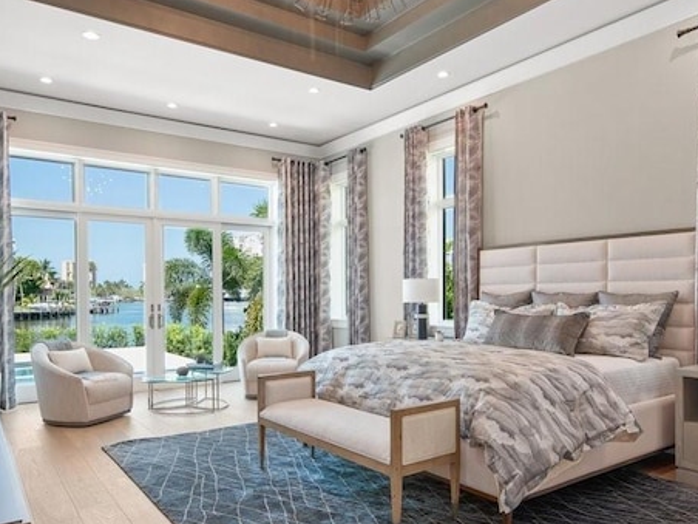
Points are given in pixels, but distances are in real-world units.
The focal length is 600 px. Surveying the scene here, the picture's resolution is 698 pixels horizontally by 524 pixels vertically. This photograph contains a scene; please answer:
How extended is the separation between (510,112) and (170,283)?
439 centimetres

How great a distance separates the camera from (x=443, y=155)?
6.44 meters

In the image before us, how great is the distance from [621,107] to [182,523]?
4158 mm

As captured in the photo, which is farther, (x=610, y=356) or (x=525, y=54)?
(x=525, y=54)

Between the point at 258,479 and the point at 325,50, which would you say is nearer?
the point at 258,479

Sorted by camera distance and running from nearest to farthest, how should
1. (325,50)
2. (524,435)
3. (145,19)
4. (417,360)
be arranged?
(524,435) → (417,360) → (145,19) → (325,50)

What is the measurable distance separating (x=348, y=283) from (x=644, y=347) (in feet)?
13.7

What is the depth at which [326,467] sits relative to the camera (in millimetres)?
4057

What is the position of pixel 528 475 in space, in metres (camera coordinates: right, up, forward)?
(0.86, -1.01, 2.94)

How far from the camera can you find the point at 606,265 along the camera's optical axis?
15.1 ft

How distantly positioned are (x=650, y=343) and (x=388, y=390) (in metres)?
1.87

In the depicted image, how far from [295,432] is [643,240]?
2822 mm

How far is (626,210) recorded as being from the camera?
180 inches

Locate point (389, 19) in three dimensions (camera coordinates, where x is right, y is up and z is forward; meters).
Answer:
(0.37, 2.16, 5.19)

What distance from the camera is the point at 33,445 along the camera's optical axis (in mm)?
4651

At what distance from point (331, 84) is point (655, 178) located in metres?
3.03

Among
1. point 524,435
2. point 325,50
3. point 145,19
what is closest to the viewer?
point 524,435

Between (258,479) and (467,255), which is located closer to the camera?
(258,479)

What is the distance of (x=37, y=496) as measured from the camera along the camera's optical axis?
3.60 meters

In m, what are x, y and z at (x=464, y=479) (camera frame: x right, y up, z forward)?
(0.61, -1.14, 3.24)

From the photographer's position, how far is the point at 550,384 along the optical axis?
10.8 feet

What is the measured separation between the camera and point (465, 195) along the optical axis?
5.80 m

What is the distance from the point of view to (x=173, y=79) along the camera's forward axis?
18.5ft
